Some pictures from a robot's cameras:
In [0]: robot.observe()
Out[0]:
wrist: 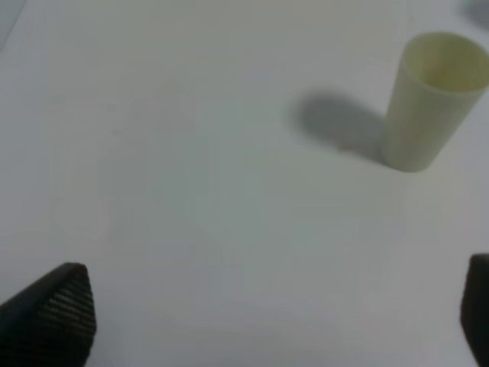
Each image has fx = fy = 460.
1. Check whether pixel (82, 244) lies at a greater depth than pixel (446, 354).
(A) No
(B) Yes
B
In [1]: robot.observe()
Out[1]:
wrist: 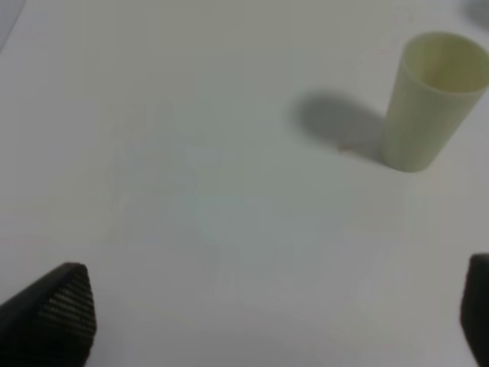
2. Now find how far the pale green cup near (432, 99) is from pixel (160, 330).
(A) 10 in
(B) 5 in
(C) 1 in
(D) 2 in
A
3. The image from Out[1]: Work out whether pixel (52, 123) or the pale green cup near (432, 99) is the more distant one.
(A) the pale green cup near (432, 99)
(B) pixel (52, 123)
B
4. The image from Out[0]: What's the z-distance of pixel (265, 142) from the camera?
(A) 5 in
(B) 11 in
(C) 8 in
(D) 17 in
D
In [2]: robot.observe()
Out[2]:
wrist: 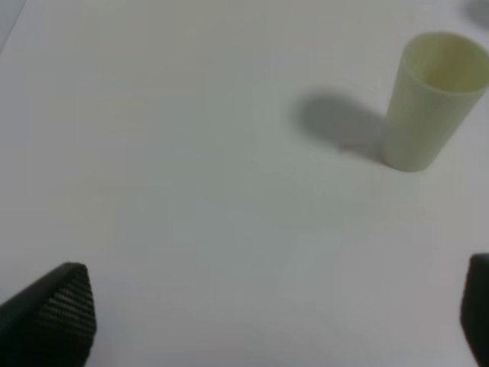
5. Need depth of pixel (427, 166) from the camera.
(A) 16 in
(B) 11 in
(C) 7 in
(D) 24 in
A
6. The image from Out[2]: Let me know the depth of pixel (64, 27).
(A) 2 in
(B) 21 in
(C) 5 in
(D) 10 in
B
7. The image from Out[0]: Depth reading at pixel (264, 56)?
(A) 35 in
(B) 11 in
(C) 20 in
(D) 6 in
C
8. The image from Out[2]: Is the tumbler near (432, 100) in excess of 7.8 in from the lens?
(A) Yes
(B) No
A
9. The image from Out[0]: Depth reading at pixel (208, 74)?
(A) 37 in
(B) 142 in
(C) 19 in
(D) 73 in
C
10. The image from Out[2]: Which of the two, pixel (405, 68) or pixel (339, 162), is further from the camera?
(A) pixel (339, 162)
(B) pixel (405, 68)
A
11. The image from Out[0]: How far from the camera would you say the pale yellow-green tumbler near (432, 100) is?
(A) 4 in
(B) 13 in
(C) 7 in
B
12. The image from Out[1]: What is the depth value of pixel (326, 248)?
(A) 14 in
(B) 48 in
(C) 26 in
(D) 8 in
A
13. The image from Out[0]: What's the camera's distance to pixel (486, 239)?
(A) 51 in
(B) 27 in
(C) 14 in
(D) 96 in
C
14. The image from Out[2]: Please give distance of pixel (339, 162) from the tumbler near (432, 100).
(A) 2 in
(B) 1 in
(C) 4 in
C
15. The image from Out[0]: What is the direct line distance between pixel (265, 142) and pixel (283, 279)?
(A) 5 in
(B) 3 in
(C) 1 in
A
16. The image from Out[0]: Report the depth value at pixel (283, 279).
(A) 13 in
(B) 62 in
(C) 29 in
A
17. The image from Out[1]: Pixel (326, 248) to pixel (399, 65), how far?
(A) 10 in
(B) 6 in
B
